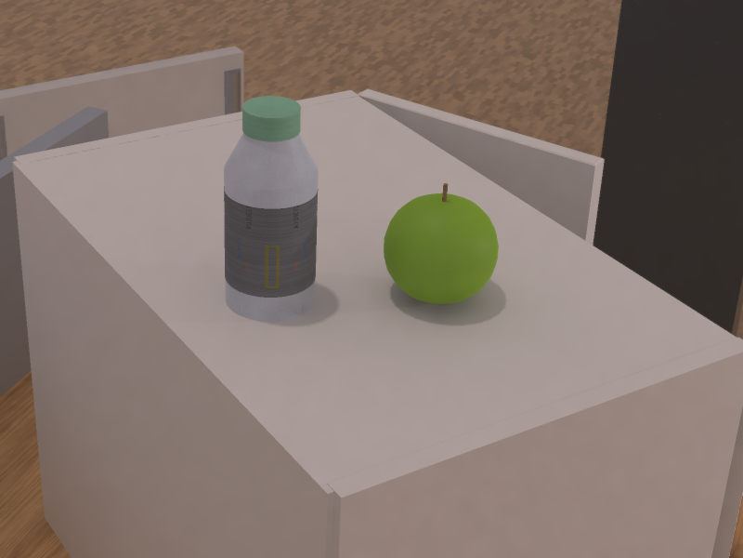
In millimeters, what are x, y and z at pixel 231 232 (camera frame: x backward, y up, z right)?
(-746, 24, -74)

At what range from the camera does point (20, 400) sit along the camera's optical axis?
1.200 meters

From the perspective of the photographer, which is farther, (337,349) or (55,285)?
(55,285)

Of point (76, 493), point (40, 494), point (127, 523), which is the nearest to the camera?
point (127, 523)

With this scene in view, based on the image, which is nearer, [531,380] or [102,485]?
[531,380]

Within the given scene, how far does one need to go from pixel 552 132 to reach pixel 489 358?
3399 mm

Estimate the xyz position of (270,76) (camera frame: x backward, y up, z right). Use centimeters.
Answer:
(-436.1, 62.6, -31.2)

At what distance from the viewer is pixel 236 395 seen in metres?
0.698

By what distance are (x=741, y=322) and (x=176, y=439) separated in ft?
8.439

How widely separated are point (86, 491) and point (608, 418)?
40.2cm

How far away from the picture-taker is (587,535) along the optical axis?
75.0 cm

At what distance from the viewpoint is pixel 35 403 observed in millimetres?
1012

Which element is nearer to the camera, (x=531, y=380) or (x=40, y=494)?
(x=531, y=380)

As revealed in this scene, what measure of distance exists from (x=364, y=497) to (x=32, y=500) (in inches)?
20.43

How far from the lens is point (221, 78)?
7.045 feet

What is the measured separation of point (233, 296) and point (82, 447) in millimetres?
237

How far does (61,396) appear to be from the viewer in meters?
0.953

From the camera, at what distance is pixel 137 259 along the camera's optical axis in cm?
81.6

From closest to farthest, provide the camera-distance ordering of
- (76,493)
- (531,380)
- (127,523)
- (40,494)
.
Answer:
(531,380)
(127,523)
(76,493)
(40,494)

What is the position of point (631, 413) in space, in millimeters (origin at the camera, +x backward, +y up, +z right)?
(-723, -69, 133)

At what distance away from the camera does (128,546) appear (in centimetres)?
90.5

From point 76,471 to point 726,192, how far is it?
198.9 cm

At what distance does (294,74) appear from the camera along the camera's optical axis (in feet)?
14.382
